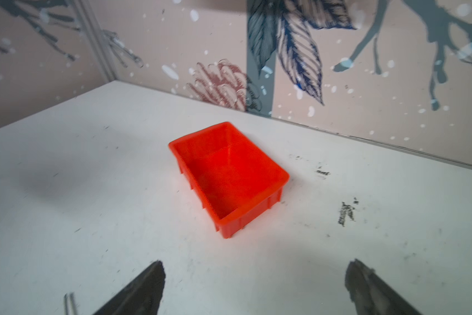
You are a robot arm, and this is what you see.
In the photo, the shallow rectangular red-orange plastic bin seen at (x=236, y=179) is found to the left of the gripper.
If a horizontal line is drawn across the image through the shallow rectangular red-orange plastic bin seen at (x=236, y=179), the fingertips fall below it.
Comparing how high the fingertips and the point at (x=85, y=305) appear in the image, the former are higher.
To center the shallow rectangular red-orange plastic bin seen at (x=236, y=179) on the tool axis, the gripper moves 3.5 centimetres to the left and 10.1 centimetres down.
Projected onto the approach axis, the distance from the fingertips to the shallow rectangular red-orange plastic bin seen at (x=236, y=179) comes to 24.9 centimetres.
